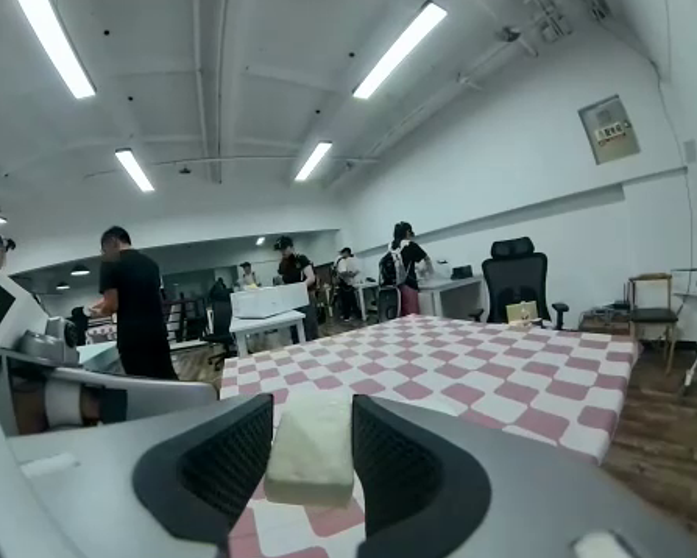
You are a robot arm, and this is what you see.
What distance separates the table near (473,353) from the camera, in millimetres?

About 652 millimetres.

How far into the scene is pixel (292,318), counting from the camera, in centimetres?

About 179 centimetres.

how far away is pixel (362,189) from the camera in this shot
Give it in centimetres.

About 475 centimetres.

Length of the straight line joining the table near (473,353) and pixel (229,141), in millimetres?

About 4085 millimetres.

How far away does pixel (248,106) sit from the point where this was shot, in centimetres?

About 261 centimetres.

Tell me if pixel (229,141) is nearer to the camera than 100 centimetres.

No.

